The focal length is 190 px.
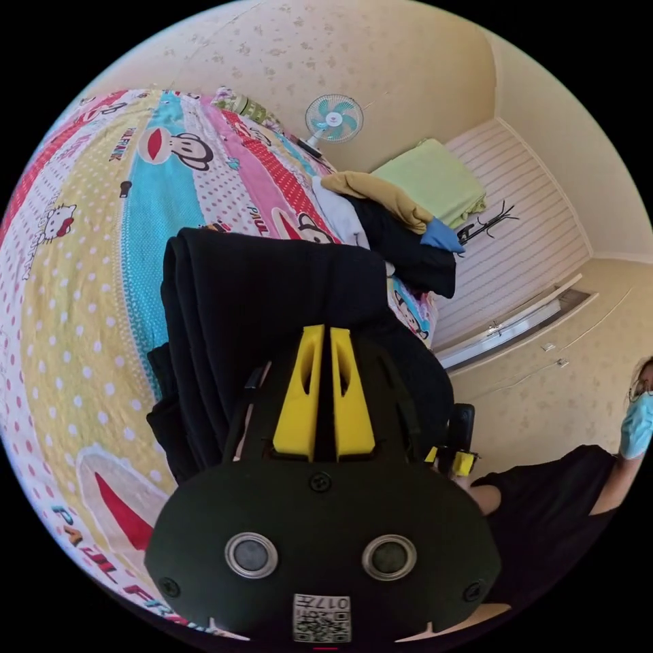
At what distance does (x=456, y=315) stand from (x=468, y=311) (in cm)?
14.6

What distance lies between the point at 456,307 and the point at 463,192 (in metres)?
1.268

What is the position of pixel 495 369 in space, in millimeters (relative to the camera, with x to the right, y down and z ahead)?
(1378, 286, 1224)

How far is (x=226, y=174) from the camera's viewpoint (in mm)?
255

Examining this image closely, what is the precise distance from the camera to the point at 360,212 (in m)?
0.456

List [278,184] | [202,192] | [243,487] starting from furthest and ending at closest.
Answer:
[278,184] → [202,192] → [243,487]

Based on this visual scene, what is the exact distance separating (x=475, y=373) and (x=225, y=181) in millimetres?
1915

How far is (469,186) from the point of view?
125.4 cm

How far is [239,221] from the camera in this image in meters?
0.236

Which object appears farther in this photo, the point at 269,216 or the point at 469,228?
the point at 469,228

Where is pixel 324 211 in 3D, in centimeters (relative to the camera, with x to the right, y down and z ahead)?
(-1.5, -34.3, 47.6)

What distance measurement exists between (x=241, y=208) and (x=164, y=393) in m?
0.286

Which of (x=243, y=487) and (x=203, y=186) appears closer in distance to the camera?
(x=243, y=487)

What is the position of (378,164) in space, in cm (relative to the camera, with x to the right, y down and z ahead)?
(51.0, -176.2, 148.9)

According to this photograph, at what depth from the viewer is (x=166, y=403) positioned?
0.302 ft

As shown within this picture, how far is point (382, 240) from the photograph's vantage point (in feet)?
1.540

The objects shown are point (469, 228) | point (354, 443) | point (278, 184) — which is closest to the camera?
point (354, 443)

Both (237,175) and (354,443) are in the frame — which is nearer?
(354,443)

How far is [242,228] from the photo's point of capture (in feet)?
0.767

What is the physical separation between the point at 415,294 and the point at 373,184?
0.473 metres

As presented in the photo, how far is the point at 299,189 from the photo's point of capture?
435 mm

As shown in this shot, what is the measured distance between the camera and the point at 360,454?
2.36 inches

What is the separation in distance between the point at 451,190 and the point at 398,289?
172.6 cm
